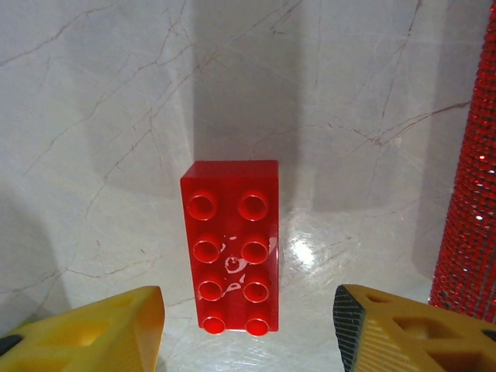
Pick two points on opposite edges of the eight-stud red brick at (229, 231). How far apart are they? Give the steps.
Physical size ~ 6.4 cm
Edge pixels: (229, 161), (231, 329)
Size in the image = sqrt((231 - 229)**2 + (329 - 161)**2) = 168 px
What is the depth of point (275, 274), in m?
0.106
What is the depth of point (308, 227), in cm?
12.0
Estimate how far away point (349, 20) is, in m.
0.093
